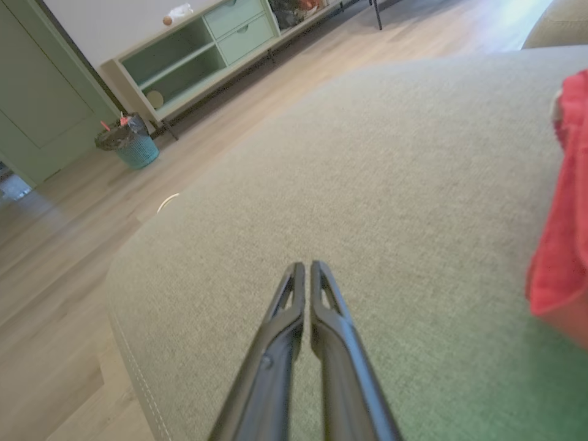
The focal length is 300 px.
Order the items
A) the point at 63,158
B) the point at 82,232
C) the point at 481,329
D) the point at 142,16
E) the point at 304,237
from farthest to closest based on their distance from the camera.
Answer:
the point at 63,158 > the point at 142,16 > the point at 82,232 > the point at 304,237 > the point at 481,329

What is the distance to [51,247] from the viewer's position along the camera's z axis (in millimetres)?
1641

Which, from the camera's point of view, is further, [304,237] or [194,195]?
[194,195]

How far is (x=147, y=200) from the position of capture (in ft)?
4.999

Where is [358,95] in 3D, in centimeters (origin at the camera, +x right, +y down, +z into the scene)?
(7.6, -14.9, 37.0)

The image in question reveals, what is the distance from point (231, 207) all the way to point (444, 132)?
0.649 ft

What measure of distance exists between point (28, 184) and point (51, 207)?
3.146 feet

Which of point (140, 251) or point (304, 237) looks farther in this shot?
point (140, 251)

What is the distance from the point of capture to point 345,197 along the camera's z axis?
230mm

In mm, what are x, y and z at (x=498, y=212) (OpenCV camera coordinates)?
(112, -5, 161)

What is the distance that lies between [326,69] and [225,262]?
5.909ft

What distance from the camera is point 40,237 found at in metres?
1.832

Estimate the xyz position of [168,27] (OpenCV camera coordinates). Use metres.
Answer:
(-0.720, -1.111, 1.825)

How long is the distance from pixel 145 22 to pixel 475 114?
2355 mm

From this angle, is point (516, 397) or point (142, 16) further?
point (142, 16)

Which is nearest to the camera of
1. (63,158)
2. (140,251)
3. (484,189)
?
(484,189)

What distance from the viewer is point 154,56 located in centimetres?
195.1

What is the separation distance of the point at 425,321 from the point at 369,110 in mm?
246

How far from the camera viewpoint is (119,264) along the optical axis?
0.362 m

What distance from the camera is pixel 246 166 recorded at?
35.8cm

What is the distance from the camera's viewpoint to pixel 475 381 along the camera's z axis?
0.374 feet

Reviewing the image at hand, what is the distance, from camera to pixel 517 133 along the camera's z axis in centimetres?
20.0

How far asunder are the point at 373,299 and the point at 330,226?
2.74 inches
